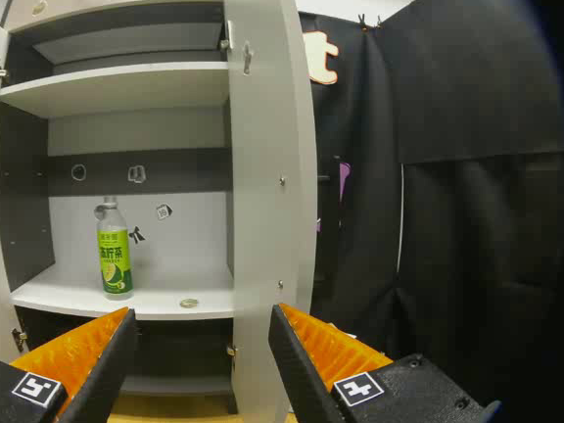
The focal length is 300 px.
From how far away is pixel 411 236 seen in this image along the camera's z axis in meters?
1.06

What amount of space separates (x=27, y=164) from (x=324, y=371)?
69.5 cm

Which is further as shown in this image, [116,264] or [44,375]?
[116,264]

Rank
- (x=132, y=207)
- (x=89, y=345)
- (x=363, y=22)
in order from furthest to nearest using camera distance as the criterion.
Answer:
(x=363, y=22) → (x=132, y=207) → (x=89, y=345)

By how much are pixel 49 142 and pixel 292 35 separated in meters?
0.68

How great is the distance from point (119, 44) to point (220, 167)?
445 millimetres

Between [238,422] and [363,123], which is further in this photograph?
[363,123]

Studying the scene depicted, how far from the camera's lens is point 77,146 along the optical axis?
1.892 ft

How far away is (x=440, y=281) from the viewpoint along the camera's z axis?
3.054ft

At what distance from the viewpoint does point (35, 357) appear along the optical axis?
6.7 centimetres

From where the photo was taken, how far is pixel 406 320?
107.2 cm

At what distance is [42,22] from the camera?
0.30 m

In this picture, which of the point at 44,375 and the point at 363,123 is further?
the point at 363,123

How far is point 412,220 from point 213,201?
2.516ft

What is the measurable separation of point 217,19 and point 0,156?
0.55 meters

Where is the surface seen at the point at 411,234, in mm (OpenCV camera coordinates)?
(520, 98, 1060)

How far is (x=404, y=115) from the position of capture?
3.231 feet

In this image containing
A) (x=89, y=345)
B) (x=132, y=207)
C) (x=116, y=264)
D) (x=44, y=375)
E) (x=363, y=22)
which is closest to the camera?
(x=44, y=375)

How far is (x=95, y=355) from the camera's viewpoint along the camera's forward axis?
8.4cm

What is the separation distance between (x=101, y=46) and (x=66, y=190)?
17.00 inches

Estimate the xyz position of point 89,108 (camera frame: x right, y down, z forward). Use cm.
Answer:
(-41.5, -27.3, 52.5)

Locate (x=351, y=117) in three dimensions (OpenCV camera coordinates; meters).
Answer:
(0.268, -0.369, 0.994)

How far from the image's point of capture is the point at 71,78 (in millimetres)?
345
